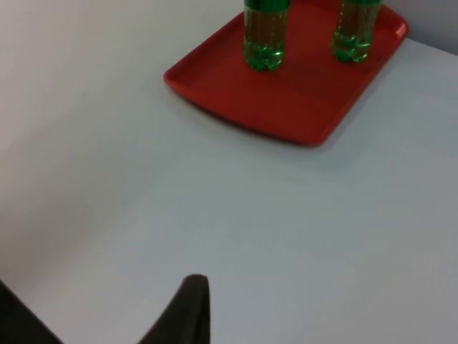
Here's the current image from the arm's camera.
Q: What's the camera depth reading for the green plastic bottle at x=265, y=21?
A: 59.4 cm from the camera.
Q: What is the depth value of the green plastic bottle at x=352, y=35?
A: Its depth is about 63.6 cm.
